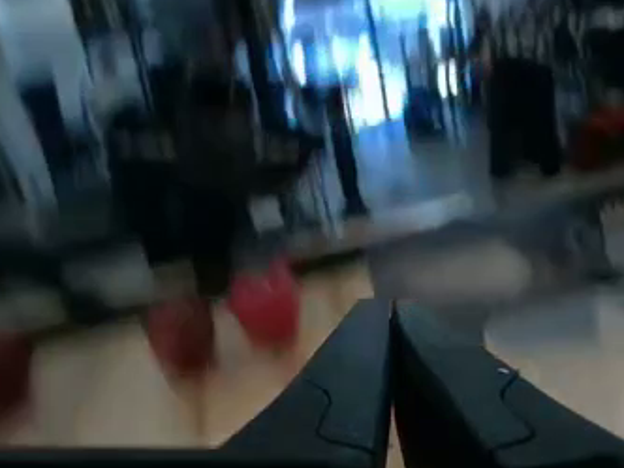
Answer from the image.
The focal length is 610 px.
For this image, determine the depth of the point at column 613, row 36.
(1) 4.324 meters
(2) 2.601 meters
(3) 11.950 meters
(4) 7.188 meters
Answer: (1)
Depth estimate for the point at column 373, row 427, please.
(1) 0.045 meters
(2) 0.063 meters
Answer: (2)
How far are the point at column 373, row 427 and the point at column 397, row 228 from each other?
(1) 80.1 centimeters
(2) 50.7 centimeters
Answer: (1)
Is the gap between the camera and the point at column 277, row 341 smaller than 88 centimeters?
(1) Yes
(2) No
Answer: (1)
